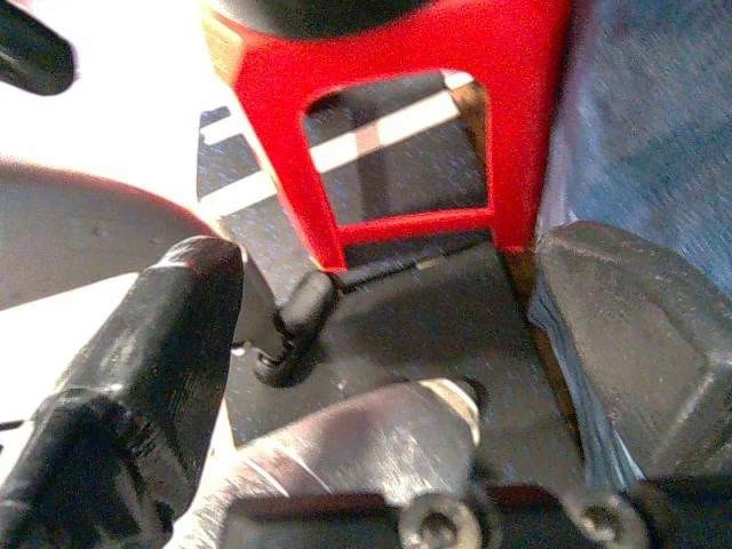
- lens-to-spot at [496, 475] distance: 60 cm
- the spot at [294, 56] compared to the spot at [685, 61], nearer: the spot at [685, 61]
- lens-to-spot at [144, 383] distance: 6 cm
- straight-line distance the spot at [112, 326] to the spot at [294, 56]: 33 cm
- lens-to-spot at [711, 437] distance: 6 cm
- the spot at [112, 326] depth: 6 cm
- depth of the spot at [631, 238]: 8 cm
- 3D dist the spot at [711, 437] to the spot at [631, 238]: 3 cm
